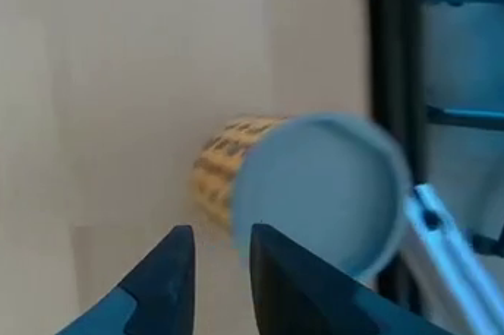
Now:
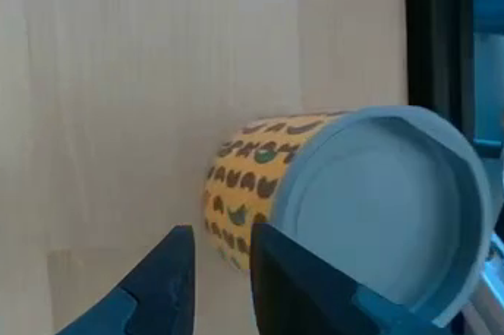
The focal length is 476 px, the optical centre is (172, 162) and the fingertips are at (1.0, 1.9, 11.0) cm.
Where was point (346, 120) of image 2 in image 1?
[289, 124]
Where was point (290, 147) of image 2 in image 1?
[246, 145]
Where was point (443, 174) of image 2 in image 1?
[374, 165]
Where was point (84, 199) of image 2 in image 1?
[97, 185]
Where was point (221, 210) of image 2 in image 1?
[204, 192]
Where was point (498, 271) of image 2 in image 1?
[441, 238]
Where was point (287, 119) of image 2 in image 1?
[254, 119]
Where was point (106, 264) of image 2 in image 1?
[117, 237]
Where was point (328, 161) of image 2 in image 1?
[276, 158]
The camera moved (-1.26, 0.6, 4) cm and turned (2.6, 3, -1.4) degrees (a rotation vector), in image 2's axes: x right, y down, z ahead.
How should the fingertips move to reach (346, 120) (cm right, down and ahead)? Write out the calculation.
Same point in image 1: (289, 124)
Lens distortion: small
Without the rotation = (289, 124) rotated by (-2.6, -3, 1.4) degrees = (263, 149)
Parallax in x = 263 - 346 = -83 px
Pixels from centre = 263 - 172 = 91 px
Depth = (focal length * move right - pixels from centre * move ahead) / parallax = (476 * (-1.26) - 91 * 4) / (-83) = (-599.76 - 364) / (-83) = -963.76 / (-83) = 11.6 cm
Right of the camera = (x - centre x) * depth / focal length = (346 - 172) * 11.6 / 476 = 4.2 cm
Down from the camera = (y - centre y) * depth / focal length = (120 - 162) * 11.6 / 476 = -1.0 cm
Offset = (right, down, depth) - fingertips = (4.2, -1.0, 11.6) - (1.0, 1.9, 11.0) = (3.2, -2.9, 0.6) cm
Is that point where the fingertips would close? no
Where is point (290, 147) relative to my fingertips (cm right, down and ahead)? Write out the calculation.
Same point in image 1: (246, 145)
Lens distortion: small
Without the rotation = (246, 145) rotated by (-2.6, -3, 1.4) degrees = (221, 168)
Parallax in x = 221 - 290 = -69 px
Pixels from centre = 221 - 172 = 49 px
Depth = (focal length * move right - pixels from centre * move ahead) / parallax = (476 * (-1.26) - 49 * 4) / (-69) = (-599.76 - 196) / (-69) = -795.76 / (-69) = 11.5 cm
Right of the camera = (x - centre x) * depth / focal length = (290 - 172) * 11.5 / 476 = 2.9 cm
Down from the camera = (y - centre y) * depth / focal length = (147 - 162) * 11.5 / 476 = -0.4 cm
Offset = (right, down, depth) - fingertips = (2.9, -0.4, 11.5) - (1.0, 1.9, 11.0) = (1.9, -2.3, 0.5) cm
Is that point where the fingertips would close? no
